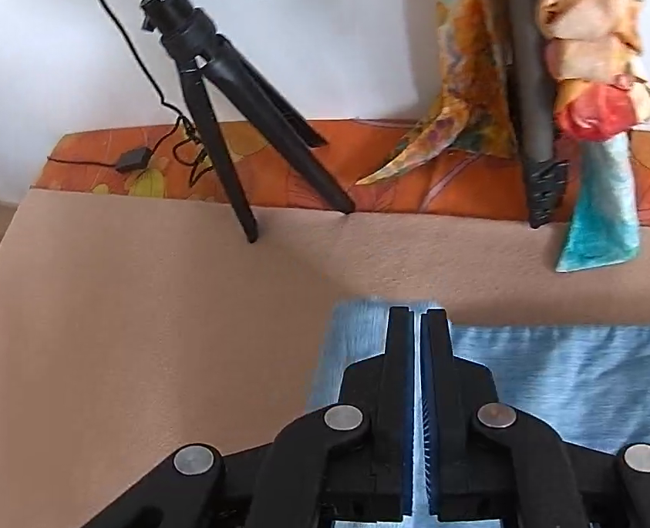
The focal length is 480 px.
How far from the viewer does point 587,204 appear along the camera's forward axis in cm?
25.7

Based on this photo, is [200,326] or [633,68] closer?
[633,68]

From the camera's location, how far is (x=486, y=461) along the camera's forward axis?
0.232 feet

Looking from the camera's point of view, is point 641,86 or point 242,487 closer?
point 242,487

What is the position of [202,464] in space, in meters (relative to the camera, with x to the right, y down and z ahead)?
(-0.021, 0.034, 0.073)

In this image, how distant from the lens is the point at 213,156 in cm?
31.3

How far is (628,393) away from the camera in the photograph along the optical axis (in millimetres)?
211

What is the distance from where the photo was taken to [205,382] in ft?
1.140

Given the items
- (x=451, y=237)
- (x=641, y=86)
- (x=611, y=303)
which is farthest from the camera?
(x=451, y=237)

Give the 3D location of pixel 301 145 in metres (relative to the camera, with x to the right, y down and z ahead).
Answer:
(-0.016, -0.078, 0.311)

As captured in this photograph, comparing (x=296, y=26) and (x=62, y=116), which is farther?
(x=62, y=116)

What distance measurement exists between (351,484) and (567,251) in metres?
0.256

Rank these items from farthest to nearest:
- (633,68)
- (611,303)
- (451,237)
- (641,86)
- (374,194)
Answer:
(374,194)
(451,237)
(611,303)
(641,86)
(633,68)

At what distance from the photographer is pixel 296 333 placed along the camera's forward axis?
336 millimetres

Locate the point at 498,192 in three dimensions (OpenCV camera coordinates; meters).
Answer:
(0.123, -0.050, 0.321)

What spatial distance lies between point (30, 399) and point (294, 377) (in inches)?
12.65

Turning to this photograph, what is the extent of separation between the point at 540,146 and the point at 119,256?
0.396 meters

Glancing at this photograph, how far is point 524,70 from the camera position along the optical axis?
7.53 inches

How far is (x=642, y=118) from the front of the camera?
169 millimetres

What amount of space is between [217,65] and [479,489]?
0.844ft

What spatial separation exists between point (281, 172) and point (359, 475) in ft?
1.191

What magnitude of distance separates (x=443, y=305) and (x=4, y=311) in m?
0.541

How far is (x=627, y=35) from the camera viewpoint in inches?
5.30
